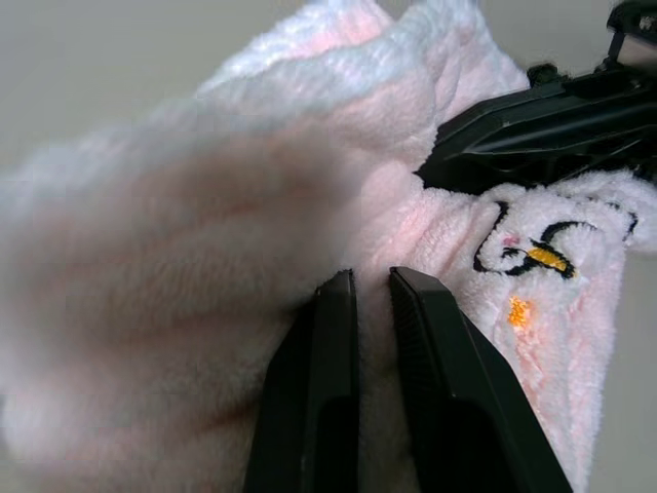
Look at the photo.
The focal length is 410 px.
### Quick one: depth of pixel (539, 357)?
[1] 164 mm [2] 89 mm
[2]

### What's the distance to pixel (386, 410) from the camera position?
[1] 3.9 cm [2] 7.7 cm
[2]

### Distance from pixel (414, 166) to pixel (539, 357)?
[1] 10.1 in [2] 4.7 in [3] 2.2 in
[3]

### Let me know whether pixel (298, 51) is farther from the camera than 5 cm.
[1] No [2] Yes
[2]

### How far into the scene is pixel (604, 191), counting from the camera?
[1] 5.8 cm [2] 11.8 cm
[2]

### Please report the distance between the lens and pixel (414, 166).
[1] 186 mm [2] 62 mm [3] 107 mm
[3]

